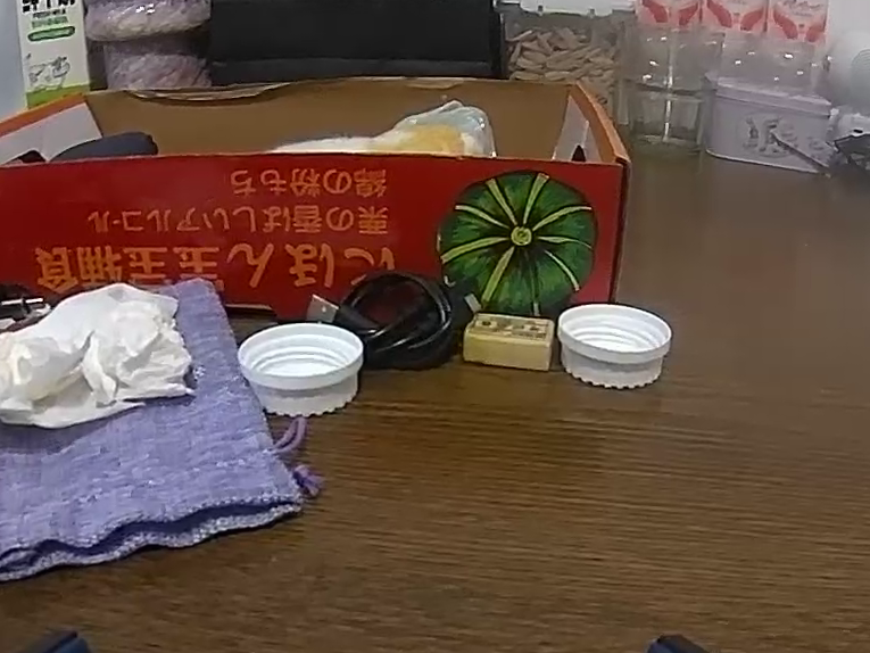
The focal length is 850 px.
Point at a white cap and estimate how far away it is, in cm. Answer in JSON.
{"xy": [296, 365], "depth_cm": 27.7}
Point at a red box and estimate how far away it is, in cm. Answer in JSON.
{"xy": [523, 226], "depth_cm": 30.4}
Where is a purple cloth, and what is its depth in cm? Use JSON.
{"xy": [170, 473], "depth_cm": 23.7}
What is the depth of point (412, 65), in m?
0.682
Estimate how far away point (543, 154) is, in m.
0.502
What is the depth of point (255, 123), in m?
0.519
